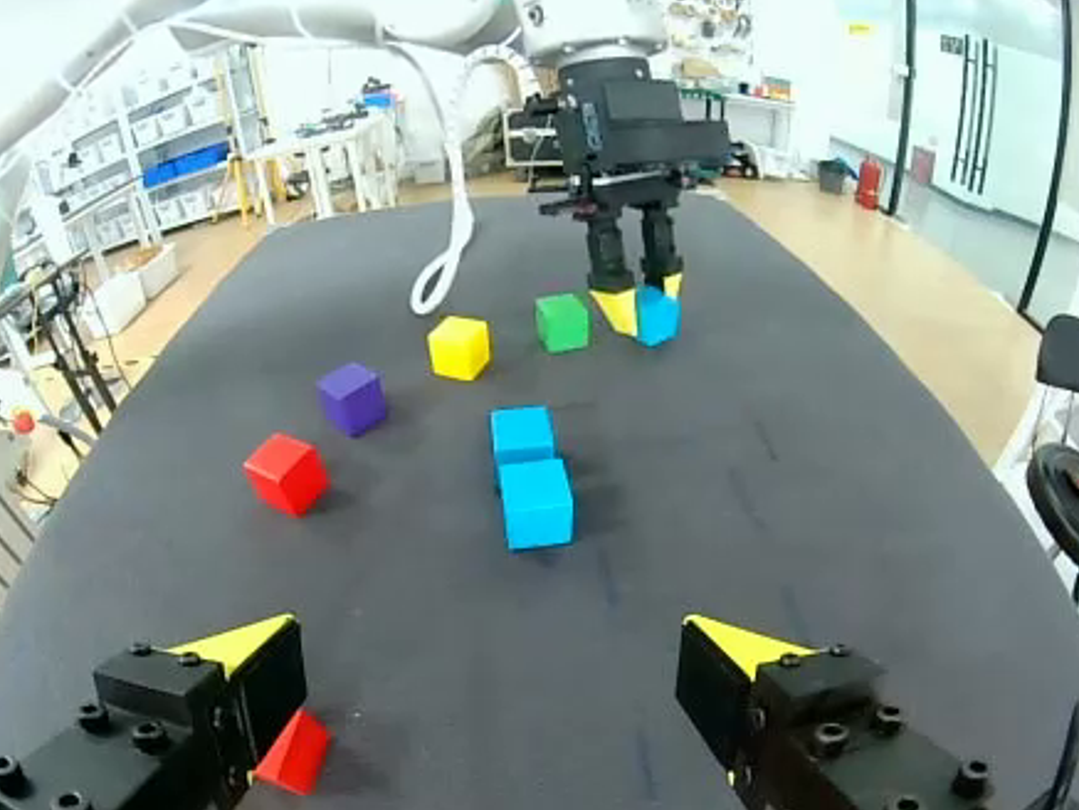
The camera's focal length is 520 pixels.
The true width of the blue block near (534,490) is 3 centimeters.
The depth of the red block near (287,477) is 25 centimeters.
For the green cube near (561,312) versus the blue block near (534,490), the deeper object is the green cube.
